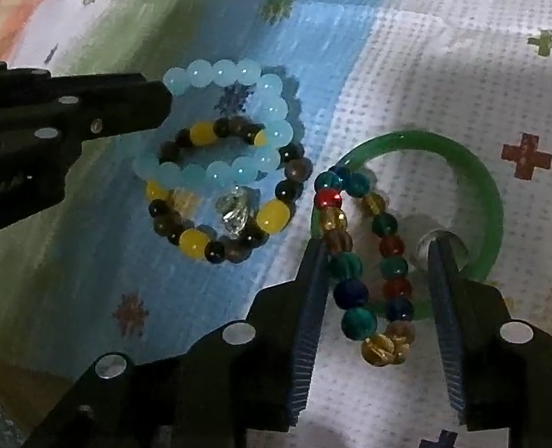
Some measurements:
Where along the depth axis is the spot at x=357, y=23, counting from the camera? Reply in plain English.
The range from the camera to the spot at x=357, y=23 is 7.7 inches.
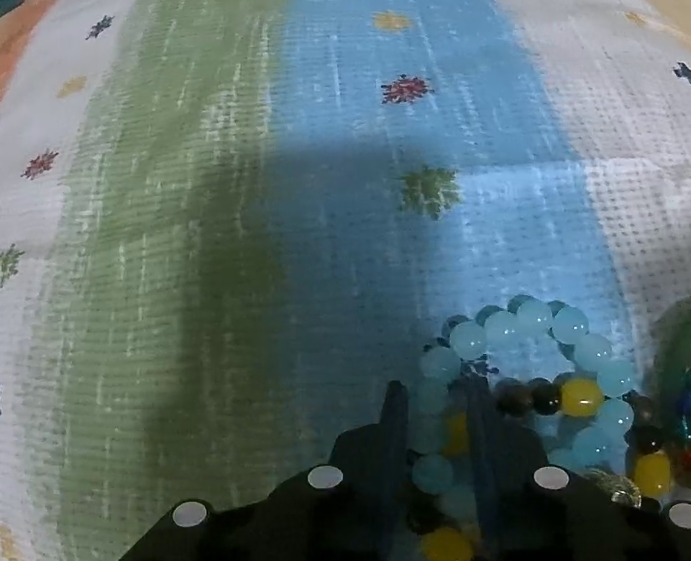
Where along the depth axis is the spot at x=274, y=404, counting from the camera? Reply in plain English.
The range from the camera to the spot at x=274, y=404 is 5.1 inches.
